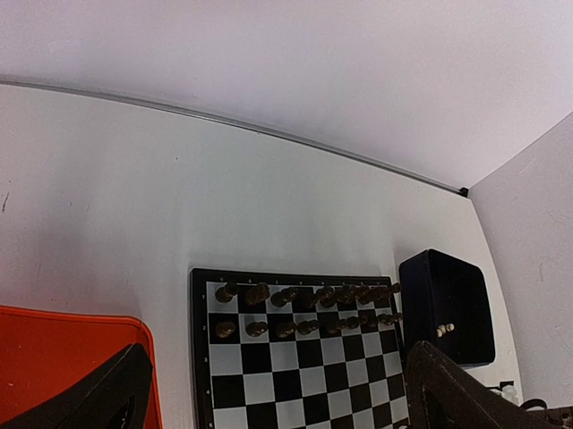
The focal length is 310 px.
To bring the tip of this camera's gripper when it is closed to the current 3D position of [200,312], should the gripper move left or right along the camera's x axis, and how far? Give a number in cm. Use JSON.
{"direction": "left", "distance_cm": 7.6}

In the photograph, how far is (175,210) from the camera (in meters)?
0.34

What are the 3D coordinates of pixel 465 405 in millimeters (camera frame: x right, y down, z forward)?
(47, 49, 56)

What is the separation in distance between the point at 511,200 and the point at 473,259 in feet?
0.72

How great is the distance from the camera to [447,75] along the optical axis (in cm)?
42.0

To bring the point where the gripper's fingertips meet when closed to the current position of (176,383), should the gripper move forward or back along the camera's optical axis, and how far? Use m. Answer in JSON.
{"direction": "forward", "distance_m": 0.155}

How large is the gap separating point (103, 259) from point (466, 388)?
31.4cm

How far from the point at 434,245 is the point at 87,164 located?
0.59m

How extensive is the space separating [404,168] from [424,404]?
0.64 meters

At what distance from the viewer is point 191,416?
0.24m

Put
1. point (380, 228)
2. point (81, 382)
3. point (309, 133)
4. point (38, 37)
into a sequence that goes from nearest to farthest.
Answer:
point (81, 382)
point (38, 37)
point (380, 228)
point (309, 133)

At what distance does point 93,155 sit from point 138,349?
0.32 m

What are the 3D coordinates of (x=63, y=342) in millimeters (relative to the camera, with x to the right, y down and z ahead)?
(-199, 123, 216)

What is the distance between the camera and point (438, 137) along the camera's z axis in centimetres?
56.1

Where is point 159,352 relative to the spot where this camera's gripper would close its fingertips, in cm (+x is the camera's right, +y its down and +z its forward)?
(-11.3, 8.5, 16.3)

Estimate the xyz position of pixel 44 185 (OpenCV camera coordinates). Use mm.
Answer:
(-265, -28, 275)

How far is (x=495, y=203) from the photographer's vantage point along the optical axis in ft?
2.23

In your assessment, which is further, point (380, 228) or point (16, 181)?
point (380, 228)

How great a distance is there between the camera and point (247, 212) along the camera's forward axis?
38.5 centimetres

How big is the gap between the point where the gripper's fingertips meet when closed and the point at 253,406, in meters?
0.21

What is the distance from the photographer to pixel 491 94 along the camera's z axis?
1.483 ft

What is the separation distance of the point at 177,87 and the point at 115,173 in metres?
0.17

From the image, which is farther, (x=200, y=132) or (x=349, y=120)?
(x=349, y=120)

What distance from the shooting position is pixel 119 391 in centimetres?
7.2

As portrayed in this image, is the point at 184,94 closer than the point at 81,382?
No

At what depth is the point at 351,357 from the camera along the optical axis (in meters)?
0.33

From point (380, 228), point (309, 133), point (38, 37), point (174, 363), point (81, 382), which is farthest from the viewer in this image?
point (309, 133)
